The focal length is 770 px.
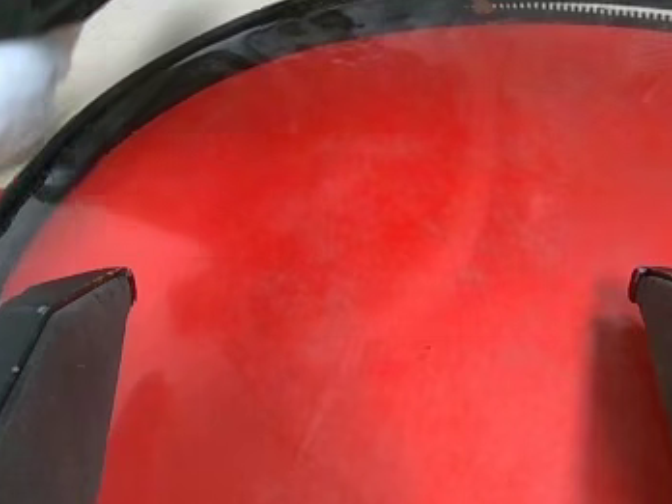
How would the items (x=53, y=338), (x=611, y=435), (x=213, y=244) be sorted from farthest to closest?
(x=213, y=244) > (x=611, y=435) > (x=53, y=338)

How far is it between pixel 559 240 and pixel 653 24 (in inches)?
2.29

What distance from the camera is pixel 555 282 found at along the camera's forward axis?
0.378ft

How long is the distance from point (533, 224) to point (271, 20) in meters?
0.073

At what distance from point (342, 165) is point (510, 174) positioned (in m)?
0.029

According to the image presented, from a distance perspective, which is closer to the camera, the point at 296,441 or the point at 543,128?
the point at 296,441

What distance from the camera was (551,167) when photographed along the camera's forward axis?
13.0 cm

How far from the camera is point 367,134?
14.1 centimetres

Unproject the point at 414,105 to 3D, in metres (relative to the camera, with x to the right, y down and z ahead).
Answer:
(0.015, -0.028, 0.144)

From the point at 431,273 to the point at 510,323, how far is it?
1.5 centimetres

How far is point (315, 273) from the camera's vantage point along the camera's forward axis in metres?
0.123

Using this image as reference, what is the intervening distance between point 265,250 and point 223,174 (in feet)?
0.067

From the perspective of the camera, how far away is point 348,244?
125 mm

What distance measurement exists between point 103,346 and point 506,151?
7.7cm

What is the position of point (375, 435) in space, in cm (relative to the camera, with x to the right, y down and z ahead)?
(0.5, 2.5, 10.4)

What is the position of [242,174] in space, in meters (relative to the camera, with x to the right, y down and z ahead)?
(-0.017, -0.014, 0.139)

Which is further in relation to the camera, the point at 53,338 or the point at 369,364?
the point at 369,364

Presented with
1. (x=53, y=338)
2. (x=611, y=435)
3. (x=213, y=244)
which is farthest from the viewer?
(x=213, y=244)

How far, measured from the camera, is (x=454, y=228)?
4.89 inches

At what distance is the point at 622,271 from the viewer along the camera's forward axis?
0.115 m

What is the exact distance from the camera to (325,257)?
124 mm

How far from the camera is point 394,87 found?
5.84 inches
